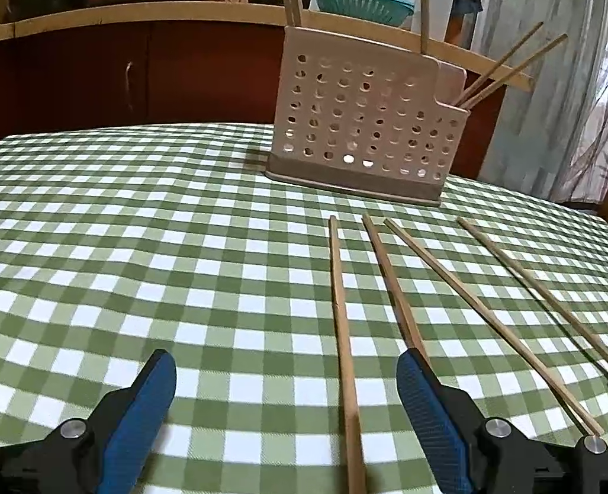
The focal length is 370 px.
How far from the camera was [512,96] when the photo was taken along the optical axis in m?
1.39

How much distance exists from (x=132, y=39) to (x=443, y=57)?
59.6 cm

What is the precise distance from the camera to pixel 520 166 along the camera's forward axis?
60.66 inches

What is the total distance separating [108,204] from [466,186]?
1.343ft

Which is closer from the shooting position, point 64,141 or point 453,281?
point 453,281

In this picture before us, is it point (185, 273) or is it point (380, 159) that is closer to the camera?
point (185, 273)

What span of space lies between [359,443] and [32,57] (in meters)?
0.90

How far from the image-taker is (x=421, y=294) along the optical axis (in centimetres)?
23.3

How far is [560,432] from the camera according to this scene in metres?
0.15

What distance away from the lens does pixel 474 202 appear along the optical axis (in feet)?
1.31

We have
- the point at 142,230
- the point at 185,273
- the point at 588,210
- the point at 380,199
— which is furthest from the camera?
the point at 588,210

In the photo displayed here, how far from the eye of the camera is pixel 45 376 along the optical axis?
0.13 meters

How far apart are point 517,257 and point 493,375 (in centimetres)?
17.2

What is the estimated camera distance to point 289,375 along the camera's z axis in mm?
162

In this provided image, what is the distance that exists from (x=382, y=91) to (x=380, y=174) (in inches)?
3.14

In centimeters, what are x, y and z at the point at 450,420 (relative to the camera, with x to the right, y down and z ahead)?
(3.7, 4.2, 7.7)

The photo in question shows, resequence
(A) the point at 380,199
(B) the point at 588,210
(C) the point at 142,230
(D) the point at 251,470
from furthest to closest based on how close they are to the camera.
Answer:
(B) the point at 588,210 → (A) the point at 380,199 → (C) the point at 142,230 → (D) the point at 251,470

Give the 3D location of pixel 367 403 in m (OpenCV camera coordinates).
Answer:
(0.030, 0.071, 0.155)

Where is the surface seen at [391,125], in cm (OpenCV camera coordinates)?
(7.9, -11.0, 31.1)

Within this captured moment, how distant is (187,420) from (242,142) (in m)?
0.35

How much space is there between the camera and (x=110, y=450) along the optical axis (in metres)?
0.06

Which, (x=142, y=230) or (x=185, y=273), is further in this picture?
(x=142, y=230)

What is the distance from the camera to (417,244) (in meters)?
0.28
